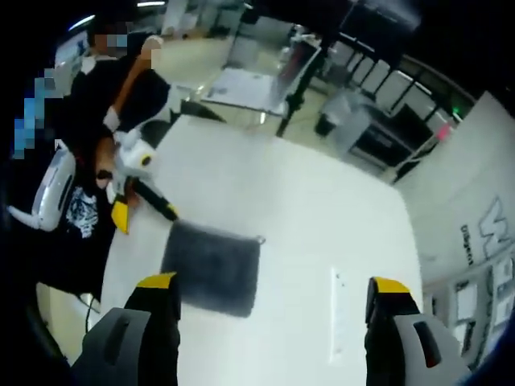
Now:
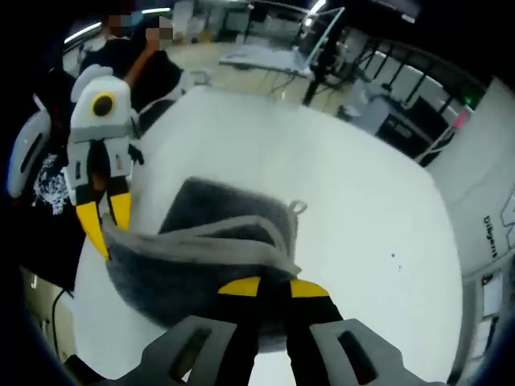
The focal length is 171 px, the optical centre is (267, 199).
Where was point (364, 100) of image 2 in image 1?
[346, 109]
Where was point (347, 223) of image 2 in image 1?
[298, 250]
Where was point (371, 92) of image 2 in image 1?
[354, 102]
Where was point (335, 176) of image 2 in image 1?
[294, 210]
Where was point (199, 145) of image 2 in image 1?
[187, 187]
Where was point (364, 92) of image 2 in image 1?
[348, 102]
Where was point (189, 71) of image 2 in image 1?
[176, 86]
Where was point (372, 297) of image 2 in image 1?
[316, 304]
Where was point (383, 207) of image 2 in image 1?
[335, 233]
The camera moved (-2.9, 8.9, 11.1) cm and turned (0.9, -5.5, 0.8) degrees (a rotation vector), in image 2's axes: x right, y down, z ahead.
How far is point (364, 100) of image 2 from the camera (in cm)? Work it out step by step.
Same point in image 1: (346, 109)
Lens distortion: too large to triangulate
Estimated depth ≈ 170.1 cm
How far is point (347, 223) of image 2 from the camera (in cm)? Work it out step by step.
Same point in image 1: (298, 250)
Lens distortion: too large to triangulate
Estimated depth ≈ 29.9 cm
